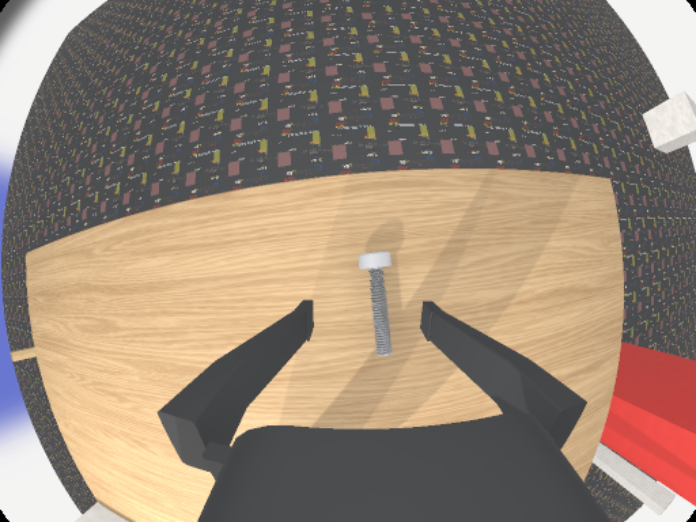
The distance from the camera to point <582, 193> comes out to 32.7 cm.
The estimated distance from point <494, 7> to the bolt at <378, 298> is 243.7 cm.
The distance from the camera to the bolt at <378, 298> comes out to 30.6 cm.
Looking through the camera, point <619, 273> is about 32.0 cm away.
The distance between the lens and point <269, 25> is 117.9 cm.
